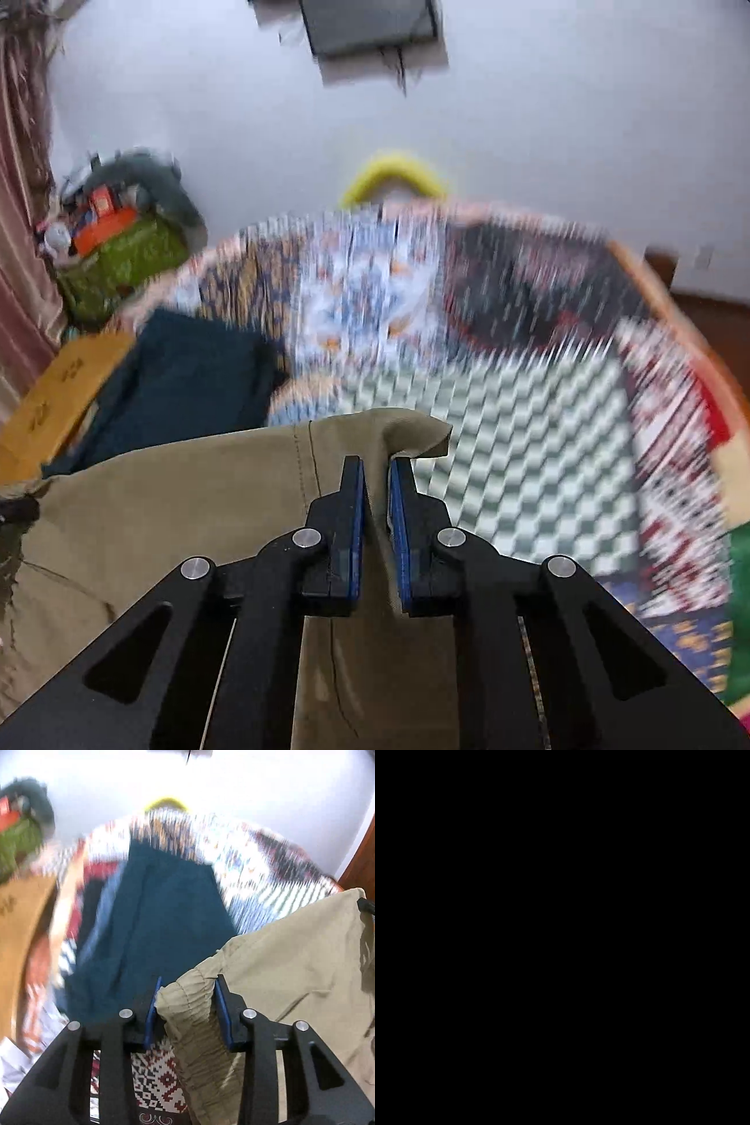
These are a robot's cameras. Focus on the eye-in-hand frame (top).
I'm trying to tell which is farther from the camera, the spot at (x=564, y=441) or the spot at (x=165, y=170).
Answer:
spot at (x=165, y=170)
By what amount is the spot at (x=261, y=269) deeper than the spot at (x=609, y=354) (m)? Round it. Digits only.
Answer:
0.24
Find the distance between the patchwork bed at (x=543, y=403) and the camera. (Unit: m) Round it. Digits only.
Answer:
0.28
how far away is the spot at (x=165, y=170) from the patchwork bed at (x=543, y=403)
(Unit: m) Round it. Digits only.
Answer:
1.54
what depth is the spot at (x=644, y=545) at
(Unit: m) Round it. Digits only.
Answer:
0.16
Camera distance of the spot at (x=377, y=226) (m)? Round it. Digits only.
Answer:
0.51
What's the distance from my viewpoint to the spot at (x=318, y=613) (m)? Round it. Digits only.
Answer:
0.06
